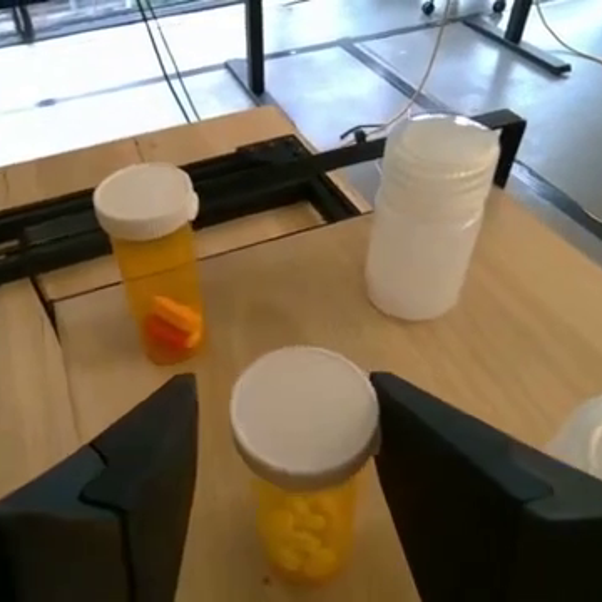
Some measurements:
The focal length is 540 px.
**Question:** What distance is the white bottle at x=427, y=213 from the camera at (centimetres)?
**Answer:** 16.0

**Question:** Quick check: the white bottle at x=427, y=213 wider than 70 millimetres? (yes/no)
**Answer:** no

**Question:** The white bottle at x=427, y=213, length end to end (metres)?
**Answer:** 0.068

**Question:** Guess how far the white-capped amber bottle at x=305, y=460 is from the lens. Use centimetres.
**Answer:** 8.8

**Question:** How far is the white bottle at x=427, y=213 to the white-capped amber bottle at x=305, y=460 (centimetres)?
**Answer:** 9.9

